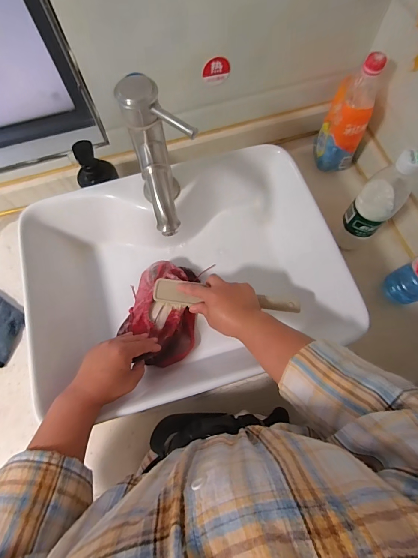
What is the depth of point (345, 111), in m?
0.526
